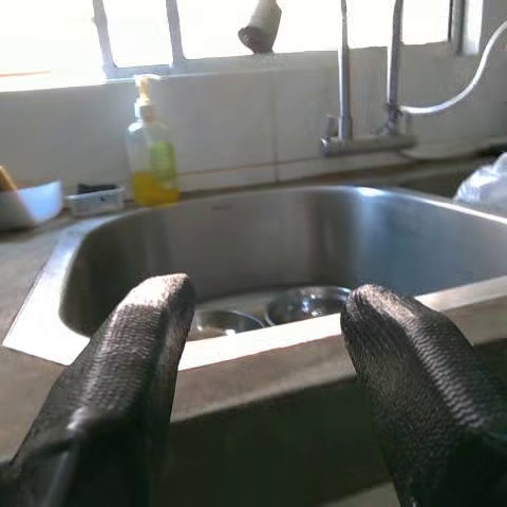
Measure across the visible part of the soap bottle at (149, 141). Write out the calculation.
Real size ≈ 18.5 cm
Edge pixels: (142, 75), (157, 203)
Size in the image = √((157 − 142)² + (203 − 75)²) = 129 px
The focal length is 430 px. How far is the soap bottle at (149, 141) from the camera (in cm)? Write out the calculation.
Distance from the camera = focal length × real size / size in the image = 430 × 18.5 / 129 = 61.7 cm
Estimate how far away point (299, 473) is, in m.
0.20
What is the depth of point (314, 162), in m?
0.78
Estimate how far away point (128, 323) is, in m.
0.07
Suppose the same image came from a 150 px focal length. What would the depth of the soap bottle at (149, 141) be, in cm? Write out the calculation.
Distance from the camera = focal length × real size / size in the image = 150 × 18.5 / 129 = 21.5 cm
